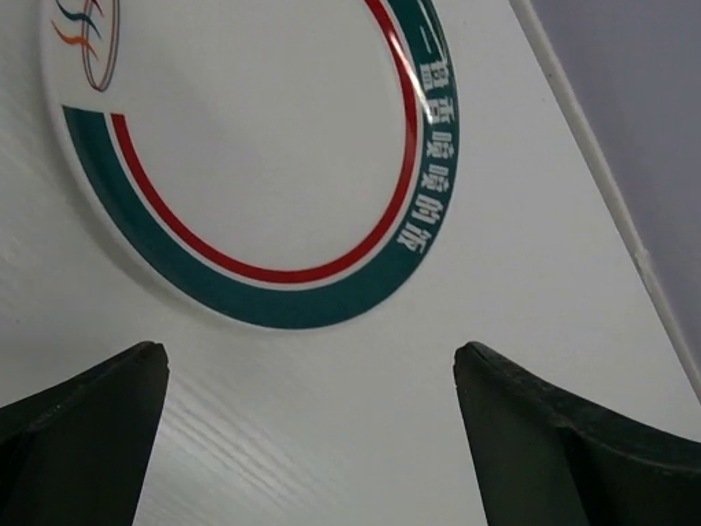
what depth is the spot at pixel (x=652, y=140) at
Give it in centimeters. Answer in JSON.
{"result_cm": 43.0}
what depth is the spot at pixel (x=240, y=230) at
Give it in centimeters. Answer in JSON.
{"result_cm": 22.6}
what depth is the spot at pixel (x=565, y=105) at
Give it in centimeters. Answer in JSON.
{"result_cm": 41.8}
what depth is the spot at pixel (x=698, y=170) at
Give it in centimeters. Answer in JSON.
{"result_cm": 42.8}
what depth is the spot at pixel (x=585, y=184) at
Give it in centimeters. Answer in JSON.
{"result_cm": 42.7}
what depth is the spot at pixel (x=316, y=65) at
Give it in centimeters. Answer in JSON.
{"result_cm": 25.2}
